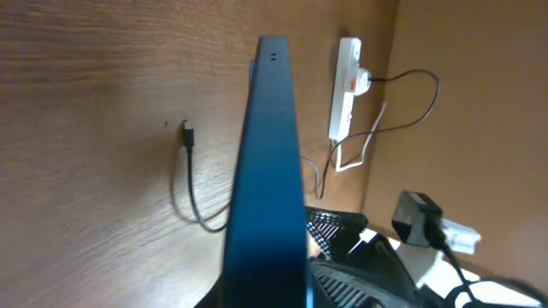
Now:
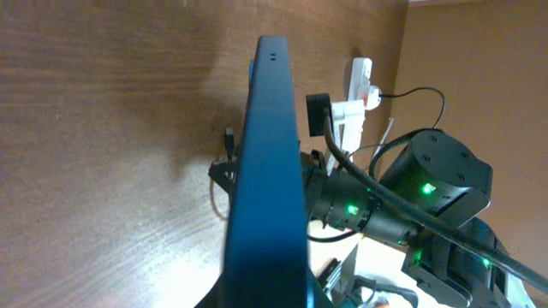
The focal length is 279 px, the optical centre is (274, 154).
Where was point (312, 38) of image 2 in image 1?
[289, 16]
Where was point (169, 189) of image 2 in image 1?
[113, 196]
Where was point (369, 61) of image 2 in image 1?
[358, 41]
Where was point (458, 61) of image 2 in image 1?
[455, 40]
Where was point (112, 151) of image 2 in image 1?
[24, 157]
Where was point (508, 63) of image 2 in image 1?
[508, 42]
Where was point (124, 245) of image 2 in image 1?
[55, 265]
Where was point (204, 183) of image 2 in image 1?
[160, 186]
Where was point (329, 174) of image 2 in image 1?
hidden
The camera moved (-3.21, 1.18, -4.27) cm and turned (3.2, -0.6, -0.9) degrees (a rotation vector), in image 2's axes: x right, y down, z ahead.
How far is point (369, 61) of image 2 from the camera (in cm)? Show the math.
Match in image 1: (358, 41)
Lens distortion: small
Corrected for the turn = (358, 41) rotated by (-3.2, 0.6, 0.9) degrees = (361, 60)
Parallax in x = 361 - 369 = -8 px, too small to triangulate
Depth by eye ≈ 60.8 cm
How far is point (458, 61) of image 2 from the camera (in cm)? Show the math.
Match in image 1: (455, 40)
Lens distortion: small
Corrected for the turn = (455, 40) rotated by (-3.2, 0.6, 0.9) degrees = (457, 60)
Parallax in x = 457 - 458 = -1 px, too small to triangulate
Depth by eye ≈ 81.9 cm
